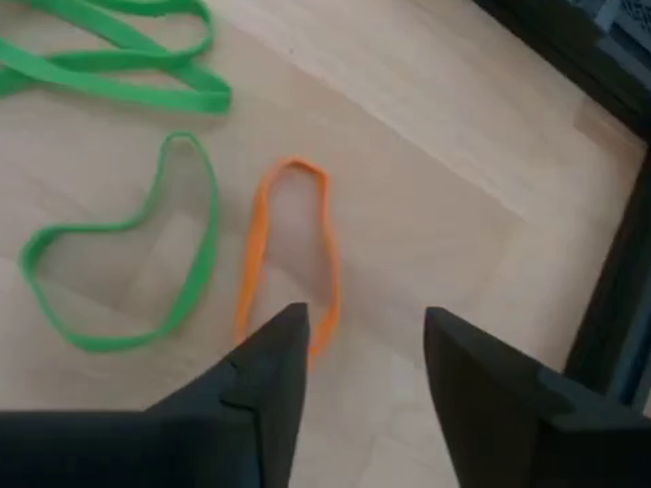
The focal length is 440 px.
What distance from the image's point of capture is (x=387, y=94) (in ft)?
0.498

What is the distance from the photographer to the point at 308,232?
14.2cm

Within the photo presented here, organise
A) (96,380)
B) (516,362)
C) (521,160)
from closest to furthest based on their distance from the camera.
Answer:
1. (516,362)
2. (96,380)
3. (521,160)

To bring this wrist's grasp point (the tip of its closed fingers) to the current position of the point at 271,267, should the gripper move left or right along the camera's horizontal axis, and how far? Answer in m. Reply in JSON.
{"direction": "left", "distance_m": 0.028}

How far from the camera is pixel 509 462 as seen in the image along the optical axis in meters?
0.067

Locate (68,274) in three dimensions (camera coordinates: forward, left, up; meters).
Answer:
(0.122, 0.071, -0.008)

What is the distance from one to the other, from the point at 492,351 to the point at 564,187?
0.394 feet

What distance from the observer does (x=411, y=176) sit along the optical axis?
0.153m

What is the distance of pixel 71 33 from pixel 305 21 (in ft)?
0.230

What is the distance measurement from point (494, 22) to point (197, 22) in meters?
0.109

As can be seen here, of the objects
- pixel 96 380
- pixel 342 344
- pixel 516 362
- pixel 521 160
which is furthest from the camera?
pixel 521 160

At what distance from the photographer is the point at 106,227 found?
0.124 m

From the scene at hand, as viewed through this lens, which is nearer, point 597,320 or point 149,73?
point 149,73

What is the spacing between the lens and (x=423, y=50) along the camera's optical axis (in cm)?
15.6

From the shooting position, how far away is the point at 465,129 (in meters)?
0.160

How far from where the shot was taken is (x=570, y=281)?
0.559ft

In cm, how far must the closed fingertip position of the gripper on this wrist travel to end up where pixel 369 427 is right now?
5.5

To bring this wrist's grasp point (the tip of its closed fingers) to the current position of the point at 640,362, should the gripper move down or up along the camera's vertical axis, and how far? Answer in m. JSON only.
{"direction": "down", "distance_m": 0.025}

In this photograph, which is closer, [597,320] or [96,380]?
[96,380]

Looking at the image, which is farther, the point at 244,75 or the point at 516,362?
the point at 244,75

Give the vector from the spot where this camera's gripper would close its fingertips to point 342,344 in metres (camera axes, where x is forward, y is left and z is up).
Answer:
(0.034, 0.006, -0.014)

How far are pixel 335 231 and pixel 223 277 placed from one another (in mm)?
39

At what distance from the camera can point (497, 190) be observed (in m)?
0.163

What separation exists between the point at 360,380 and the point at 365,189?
63 millimetres

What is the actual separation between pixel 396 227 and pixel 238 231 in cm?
5.4

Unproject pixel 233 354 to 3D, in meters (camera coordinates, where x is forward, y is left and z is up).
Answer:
(0.075, 0.016, -0.019)

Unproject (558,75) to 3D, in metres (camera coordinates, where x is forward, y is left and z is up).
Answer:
(0.173, -0.093, 0.067)
